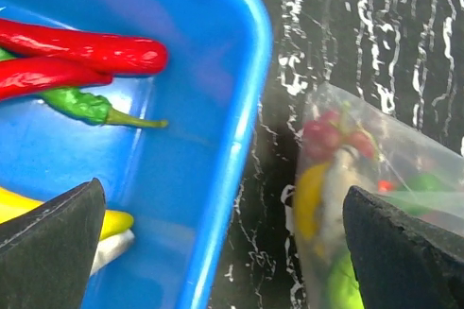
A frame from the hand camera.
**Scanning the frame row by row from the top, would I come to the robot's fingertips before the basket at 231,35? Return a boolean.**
false

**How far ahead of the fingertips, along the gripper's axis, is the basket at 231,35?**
14.3 centimetres

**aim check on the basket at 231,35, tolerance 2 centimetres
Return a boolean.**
false

